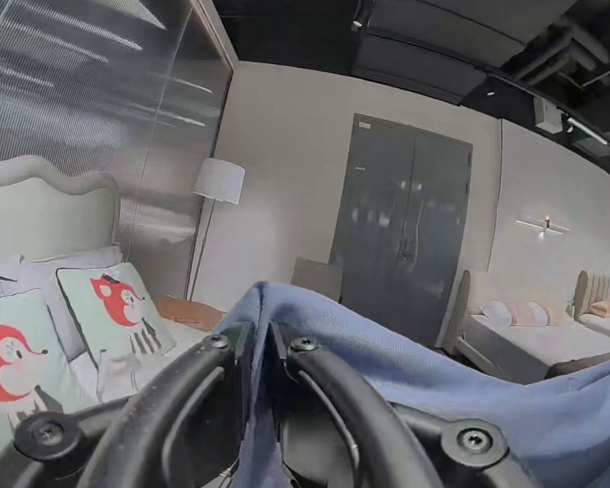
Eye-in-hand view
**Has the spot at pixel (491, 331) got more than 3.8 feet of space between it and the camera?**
Yes.

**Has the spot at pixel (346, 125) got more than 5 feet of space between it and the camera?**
Yes.

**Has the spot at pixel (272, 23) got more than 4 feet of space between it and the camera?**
Yes.

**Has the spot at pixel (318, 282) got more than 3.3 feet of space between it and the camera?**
Yes.

